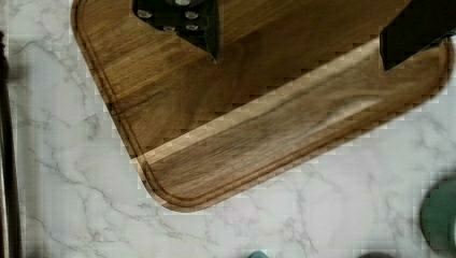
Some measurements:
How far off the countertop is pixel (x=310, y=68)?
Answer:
Measured up from the countertop, pixel (x=310, y=68) is at 1.5cm.
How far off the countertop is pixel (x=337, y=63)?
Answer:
Pixel (x=337, y=63) is 1.5cm above the countertop.
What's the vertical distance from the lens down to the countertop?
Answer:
The lens's height over the countertop is 39.9cm.
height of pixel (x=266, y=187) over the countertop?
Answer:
Measured up from the countertop, pixel (x=266, y=187) is at 0.0cm.
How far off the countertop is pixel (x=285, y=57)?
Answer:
Pixel (x=285, y=57) is 1.6cm above the countertop.
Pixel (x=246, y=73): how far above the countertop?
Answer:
Pixel (x=246, y=73) is 1.5cm above the countertop.
